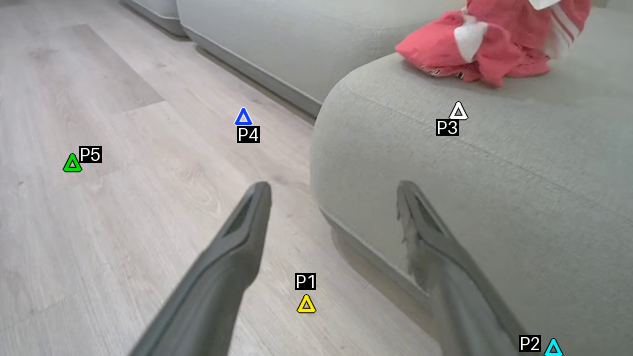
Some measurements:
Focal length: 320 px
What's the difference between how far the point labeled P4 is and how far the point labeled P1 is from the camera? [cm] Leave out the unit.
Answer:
47.6
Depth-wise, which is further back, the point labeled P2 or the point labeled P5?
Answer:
point labeled P5
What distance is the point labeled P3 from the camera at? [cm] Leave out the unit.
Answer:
38.1
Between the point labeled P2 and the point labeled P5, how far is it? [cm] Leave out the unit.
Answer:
104.7
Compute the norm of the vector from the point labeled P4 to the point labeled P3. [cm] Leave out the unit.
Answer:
79.3
